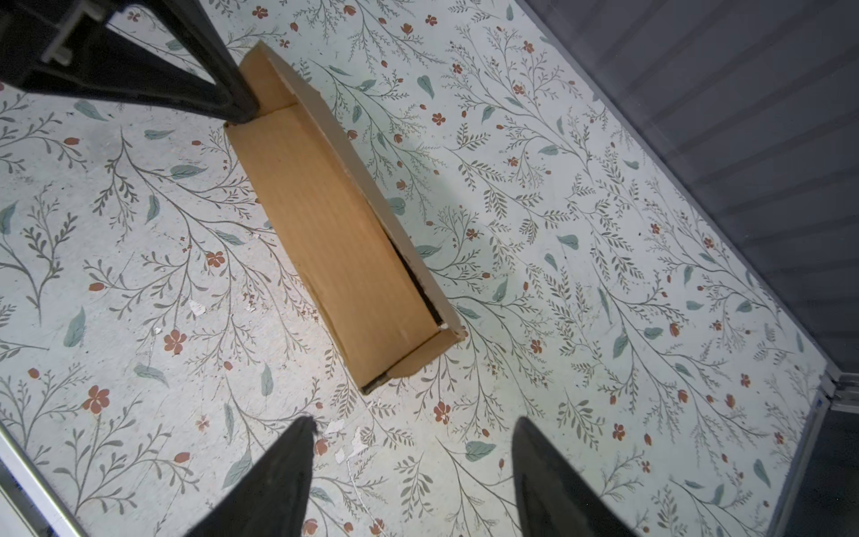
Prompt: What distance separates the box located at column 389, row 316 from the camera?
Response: 14.9 cm

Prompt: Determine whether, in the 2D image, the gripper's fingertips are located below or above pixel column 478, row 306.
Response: below

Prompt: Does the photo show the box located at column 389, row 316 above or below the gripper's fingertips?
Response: above

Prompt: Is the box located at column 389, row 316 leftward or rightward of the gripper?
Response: left

